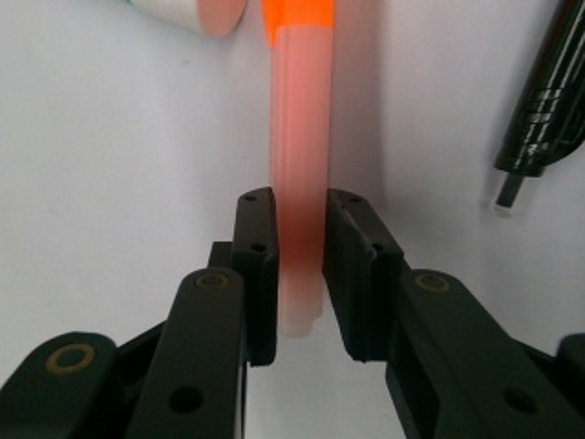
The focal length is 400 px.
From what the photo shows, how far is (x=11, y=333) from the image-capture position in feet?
0.744

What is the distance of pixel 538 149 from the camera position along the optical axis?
0.312ft

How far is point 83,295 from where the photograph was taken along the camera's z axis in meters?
0.189

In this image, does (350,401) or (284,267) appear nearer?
(284,267)

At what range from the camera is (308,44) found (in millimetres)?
85

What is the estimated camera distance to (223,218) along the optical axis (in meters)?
0.144

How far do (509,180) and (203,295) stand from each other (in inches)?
3.13

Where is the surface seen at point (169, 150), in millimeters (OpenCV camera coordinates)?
(-46, -25, 144)

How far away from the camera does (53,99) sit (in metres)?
0.158

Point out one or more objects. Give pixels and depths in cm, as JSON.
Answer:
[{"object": "orange highlighter", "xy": [300, 138], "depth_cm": 9.1}]

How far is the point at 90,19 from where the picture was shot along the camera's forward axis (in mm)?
140

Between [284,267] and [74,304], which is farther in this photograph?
[74,304]

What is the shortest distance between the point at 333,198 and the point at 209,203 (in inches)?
2.42

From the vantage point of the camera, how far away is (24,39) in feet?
0.507

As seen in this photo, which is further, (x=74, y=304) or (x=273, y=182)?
(x=74, y=304)

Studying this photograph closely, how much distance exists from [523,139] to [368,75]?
1.68 inches

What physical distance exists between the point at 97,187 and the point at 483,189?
14.5 cm

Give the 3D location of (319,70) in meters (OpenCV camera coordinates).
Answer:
(0.006, -0.033, 0.088)
